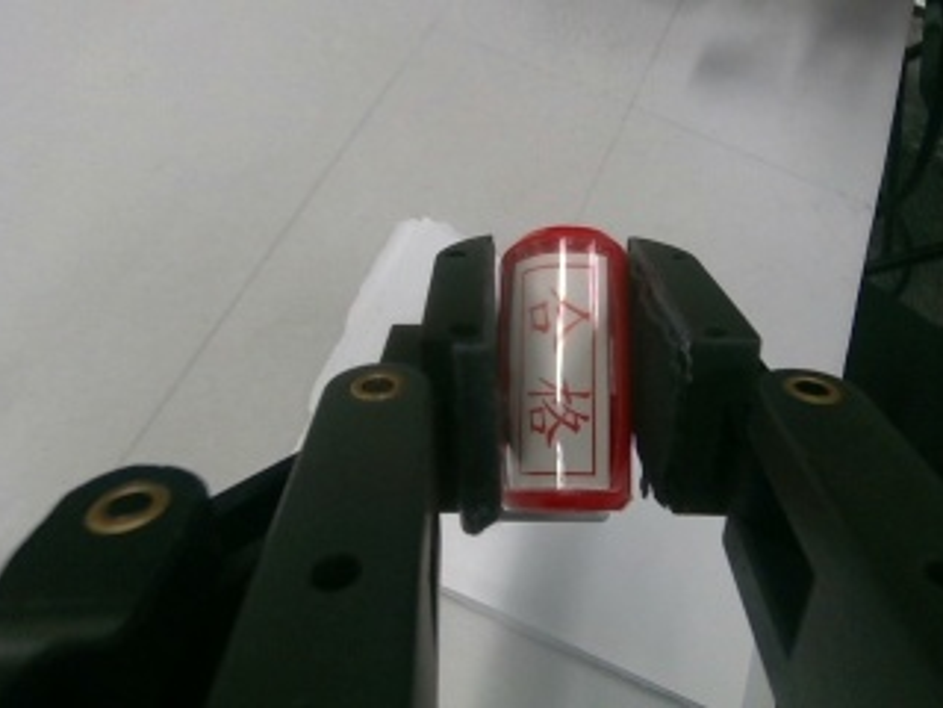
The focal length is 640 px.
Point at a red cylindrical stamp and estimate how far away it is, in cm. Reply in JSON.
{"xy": [564, 266], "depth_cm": 10.6}
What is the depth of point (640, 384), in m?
0.102
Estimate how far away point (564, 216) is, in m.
0.240
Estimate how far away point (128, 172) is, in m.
0.226
